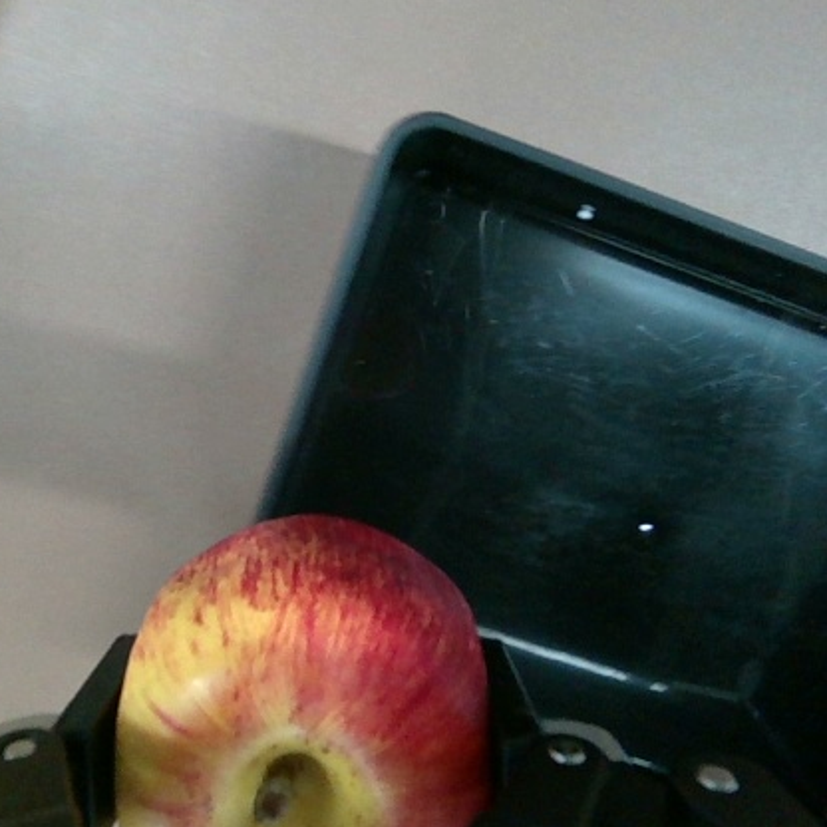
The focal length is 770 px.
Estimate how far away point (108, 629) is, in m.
0.358
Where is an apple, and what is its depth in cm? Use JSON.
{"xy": [303, 696], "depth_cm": 12.2}
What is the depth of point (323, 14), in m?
0.288
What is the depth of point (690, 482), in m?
0.327
